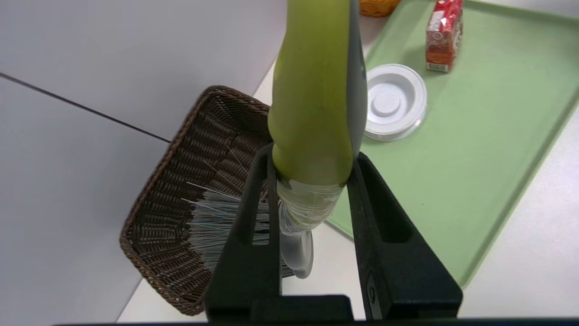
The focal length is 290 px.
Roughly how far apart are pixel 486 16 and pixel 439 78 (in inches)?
4.21

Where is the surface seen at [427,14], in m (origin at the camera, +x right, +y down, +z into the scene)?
(0.215, -0.233, 0.449)

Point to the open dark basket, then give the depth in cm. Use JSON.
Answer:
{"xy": [181, 180], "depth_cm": 48.3}

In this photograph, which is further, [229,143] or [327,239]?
[229,143]

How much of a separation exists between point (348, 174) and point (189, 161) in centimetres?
41.5

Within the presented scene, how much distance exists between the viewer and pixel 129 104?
0.385 metres

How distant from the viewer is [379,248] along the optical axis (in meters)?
0.075

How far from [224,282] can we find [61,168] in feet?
1.299

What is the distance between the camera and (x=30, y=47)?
28.6 cm

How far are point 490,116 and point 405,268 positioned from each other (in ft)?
1.308

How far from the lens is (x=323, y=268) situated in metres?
0.425

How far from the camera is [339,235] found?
0.427 m

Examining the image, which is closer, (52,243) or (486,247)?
(486,247)

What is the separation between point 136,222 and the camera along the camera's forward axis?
44.8 centimetres

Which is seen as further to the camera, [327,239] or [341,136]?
[327,239]

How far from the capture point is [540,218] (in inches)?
13.14

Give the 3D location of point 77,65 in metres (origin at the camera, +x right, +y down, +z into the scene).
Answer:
(-0.236, -0.110, 0.322)

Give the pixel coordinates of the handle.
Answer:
[312,104]

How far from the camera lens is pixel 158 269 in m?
0.436
